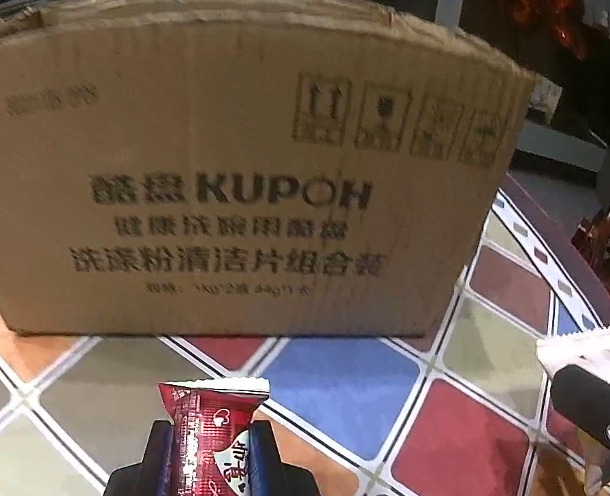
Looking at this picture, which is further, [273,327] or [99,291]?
[273,327]

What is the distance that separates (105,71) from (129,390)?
13.8cm

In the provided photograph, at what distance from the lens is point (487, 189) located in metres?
0.162

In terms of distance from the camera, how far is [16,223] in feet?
0.449

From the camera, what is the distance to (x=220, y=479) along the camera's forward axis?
0.091 metres

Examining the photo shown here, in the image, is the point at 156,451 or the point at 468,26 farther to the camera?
the point at 468,26

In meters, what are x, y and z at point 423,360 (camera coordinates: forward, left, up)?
(0.217, -0.066, -0.058)

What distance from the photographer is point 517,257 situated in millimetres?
316

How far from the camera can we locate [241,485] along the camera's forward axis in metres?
0.091

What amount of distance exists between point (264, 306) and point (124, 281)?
0.212 ft

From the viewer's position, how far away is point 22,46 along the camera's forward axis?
3.84 inches

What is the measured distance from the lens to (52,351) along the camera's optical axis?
0.588ft

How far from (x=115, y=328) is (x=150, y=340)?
0.064ft

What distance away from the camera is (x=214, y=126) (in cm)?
13.1

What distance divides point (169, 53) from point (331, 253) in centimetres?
10.0

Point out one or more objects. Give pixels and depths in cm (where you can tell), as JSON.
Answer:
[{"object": "white packet", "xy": [587, 355]}, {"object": "red snack packet", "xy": [214, 471], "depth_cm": 9.2}, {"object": "brown cardboard box", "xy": [222, 171], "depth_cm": 14.2}]

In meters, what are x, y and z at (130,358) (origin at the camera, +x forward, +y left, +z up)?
(0.186, 0.085, -0.053)
